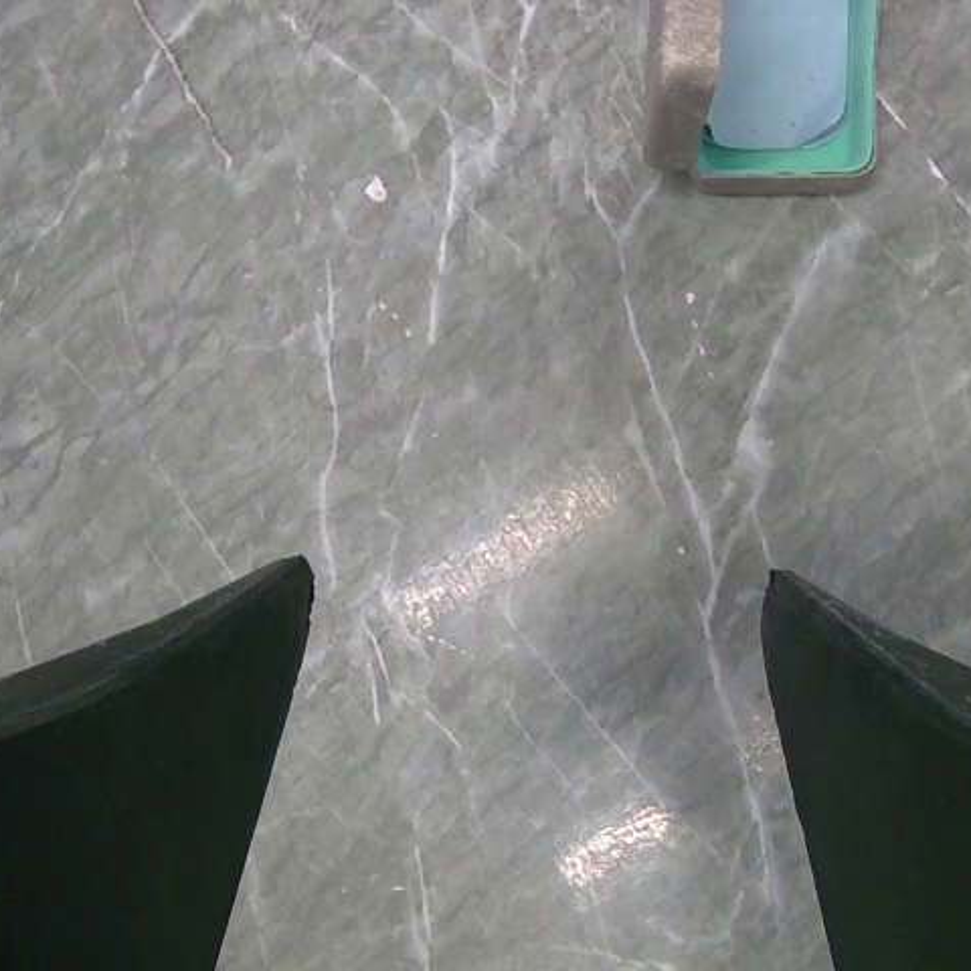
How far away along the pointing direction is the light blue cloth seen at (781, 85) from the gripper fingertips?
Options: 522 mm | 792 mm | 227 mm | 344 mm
227 mm
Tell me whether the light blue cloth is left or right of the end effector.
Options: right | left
right
